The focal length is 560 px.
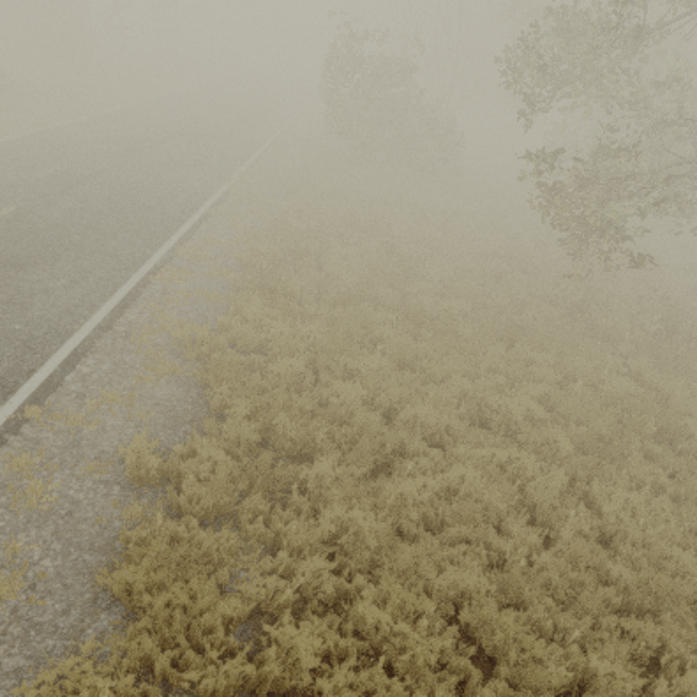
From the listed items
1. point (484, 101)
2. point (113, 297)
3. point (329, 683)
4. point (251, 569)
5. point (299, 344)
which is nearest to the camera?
point (329, 683)

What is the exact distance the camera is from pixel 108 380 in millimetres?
8997

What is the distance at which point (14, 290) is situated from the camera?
10583 mm

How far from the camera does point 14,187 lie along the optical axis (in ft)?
50.5

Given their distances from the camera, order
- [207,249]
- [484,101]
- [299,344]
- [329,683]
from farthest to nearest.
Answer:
[484,101] > [207,249] > [299,344] > [329,683]

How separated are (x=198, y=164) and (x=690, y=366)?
56.6 feet

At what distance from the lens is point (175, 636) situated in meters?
5.28

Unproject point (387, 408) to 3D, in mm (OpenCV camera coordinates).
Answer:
(679, 1040, 9485)

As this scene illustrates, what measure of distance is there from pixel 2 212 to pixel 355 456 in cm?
1077

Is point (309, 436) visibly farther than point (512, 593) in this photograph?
Yes

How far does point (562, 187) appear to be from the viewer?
1373 centimetres

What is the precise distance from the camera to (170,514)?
22.2 ft

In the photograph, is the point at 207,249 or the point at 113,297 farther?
the point at 207,249

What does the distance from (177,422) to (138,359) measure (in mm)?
1902

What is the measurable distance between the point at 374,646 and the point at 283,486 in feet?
7.34

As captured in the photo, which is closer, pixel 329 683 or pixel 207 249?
pixel 329 683

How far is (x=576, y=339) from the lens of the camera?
1283cm

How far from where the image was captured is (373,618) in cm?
566

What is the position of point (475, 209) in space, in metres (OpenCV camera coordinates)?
(5.23, -5.59, 23.21)

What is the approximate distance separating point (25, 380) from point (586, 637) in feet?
26.8

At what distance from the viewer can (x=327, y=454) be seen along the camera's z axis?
840cm

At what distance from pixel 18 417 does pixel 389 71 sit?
22507mm

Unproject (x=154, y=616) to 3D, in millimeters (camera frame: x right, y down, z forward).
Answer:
(-1835, 2564, 5305)
